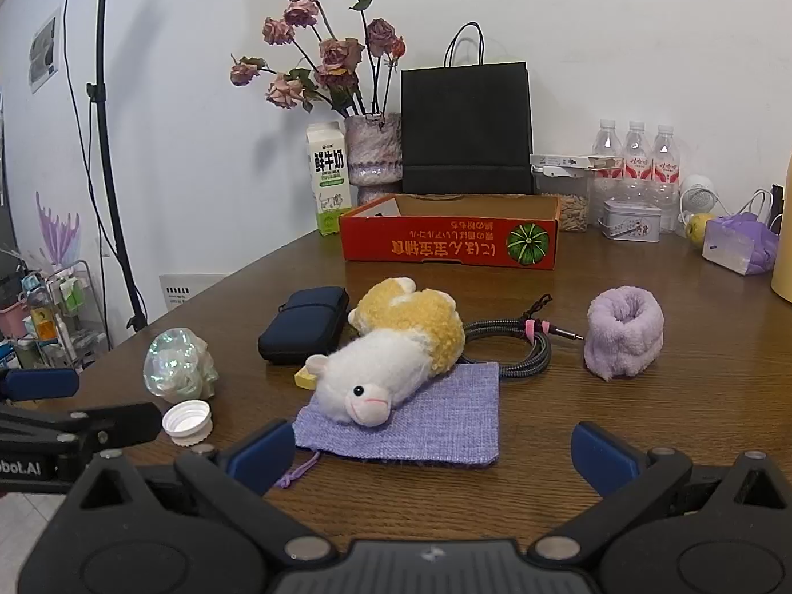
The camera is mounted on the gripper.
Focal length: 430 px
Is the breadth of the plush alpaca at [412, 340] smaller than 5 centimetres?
no

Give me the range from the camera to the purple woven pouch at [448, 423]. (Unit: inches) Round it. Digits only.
11

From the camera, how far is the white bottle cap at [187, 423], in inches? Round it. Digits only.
11

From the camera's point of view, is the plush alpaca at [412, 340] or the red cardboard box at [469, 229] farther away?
red cardboard box

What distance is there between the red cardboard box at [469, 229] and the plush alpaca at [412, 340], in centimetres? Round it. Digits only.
33

